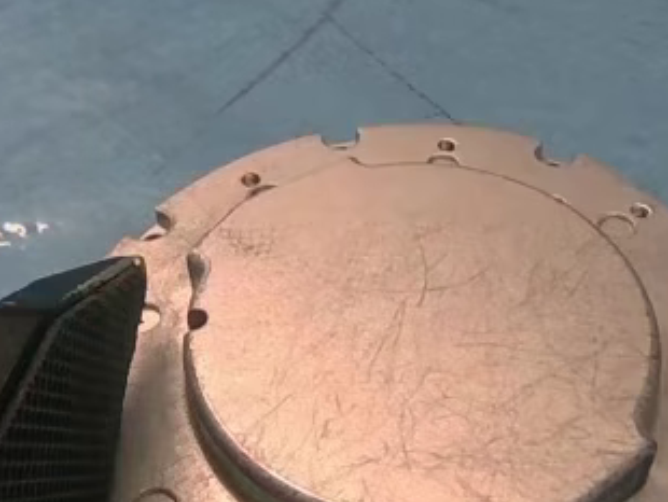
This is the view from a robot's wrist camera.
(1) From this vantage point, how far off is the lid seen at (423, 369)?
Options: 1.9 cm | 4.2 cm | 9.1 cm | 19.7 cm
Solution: 9.1 cm
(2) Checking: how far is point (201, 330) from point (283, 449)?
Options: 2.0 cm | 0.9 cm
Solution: 2.0 cm
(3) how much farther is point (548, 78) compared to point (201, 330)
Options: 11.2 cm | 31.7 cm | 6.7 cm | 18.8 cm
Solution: 11.2 cm
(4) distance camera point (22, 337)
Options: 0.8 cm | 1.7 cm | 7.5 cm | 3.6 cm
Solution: 7.5 cm
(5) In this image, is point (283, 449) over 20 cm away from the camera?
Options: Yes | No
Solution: No
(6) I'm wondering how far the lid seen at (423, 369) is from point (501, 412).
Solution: 0.9 cm
